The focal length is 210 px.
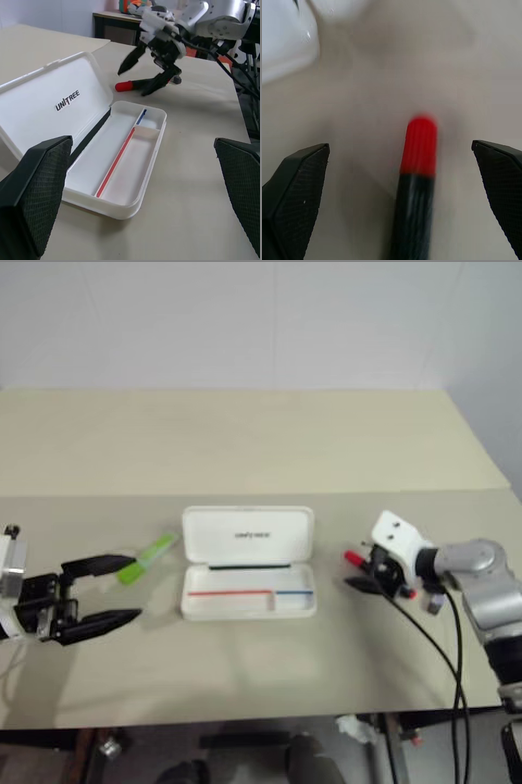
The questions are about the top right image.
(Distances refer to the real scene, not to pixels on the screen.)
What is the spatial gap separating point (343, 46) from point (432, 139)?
74 mm

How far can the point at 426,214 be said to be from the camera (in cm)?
9.6

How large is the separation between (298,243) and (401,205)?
1.84 inches

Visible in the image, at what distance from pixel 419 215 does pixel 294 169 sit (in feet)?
0.190

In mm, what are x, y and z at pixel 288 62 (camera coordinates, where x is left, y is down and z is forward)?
(55, -36, 112)

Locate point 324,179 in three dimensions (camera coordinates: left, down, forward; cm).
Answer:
(3.0, 2.2, 9.5)

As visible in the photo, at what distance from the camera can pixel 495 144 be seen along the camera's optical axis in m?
0.089

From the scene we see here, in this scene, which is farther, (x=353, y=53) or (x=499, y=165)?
(x=353, y=53)

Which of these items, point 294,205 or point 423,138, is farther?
point 423,138

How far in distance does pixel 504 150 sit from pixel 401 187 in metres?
0.047

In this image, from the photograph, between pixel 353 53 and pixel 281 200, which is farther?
pixel 353 53

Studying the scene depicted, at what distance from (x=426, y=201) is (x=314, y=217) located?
0.159 feet

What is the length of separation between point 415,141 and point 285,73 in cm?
7.8

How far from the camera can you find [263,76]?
107mm

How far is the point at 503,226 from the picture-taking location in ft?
0.256

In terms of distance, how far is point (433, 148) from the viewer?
10.9 cm

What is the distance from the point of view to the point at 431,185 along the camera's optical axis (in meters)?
0.102

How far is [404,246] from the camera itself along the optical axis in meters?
0.091

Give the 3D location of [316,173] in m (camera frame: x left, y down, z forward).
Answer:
(0.030, 0.017, 0.084)

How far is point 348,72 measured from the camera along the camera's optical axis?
0.121 meters

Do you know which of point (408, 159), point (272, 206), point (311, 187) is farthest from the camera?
point (408, 159)

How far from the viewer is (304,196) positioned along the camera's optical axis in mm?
70

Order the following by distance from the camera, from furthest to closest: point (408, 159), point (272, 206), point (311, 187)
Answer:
point (408, 159)
point (311, 187)
point (272, 206)
